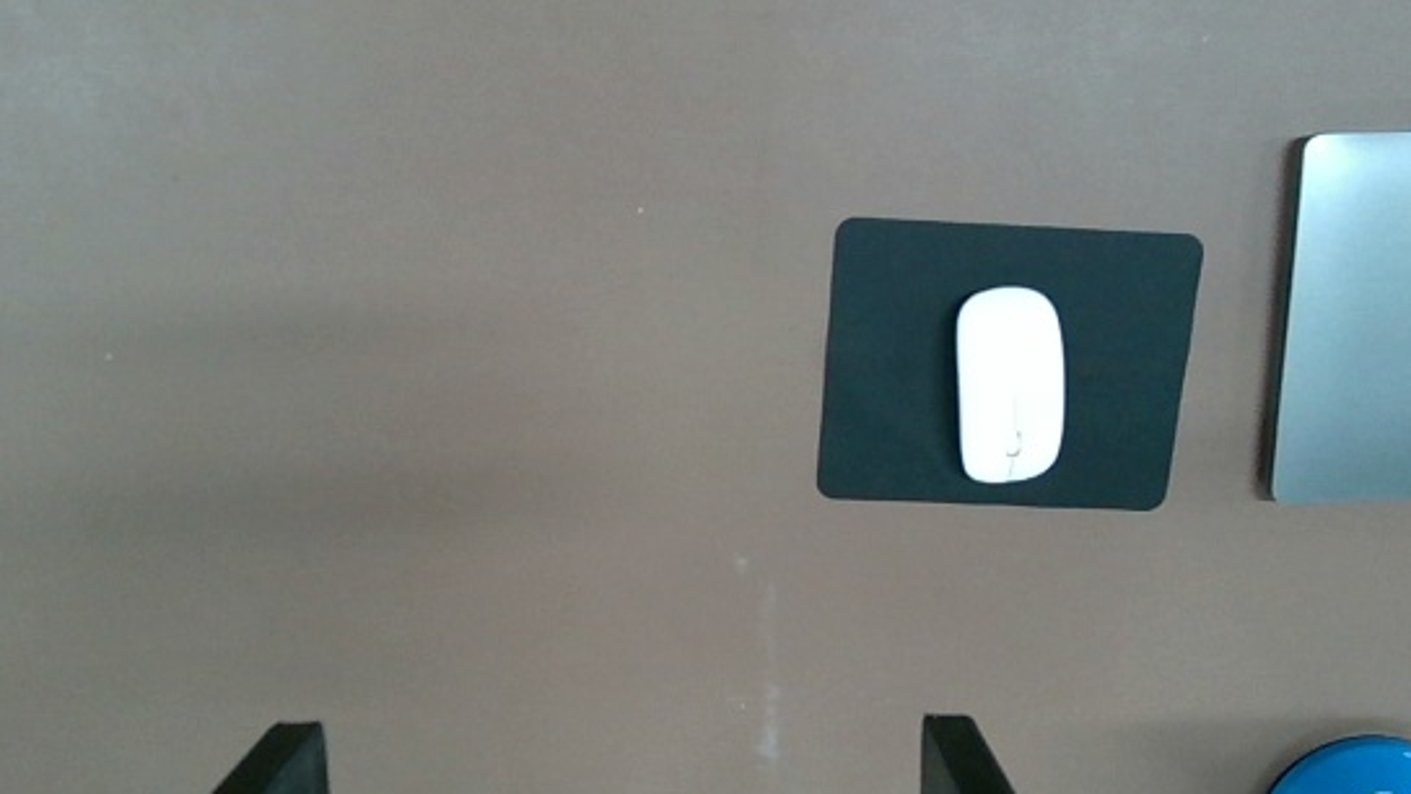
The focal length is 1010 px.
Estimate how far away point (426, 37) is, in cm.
52.5
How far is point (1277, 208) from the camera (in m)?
0.554
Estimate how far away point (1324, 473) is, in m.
0.581
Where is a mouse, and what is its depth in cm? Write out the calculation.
Position in the image: (1010, 387)
Edges: (1010, 286), (1010, 481)
Apparent size = 481 − 286 = 195 px
Physical size ≈ 10.9 cm
Depth = focal length × physical size / apparent size = 1010 × 10.9 / 195 = 56.5 cm
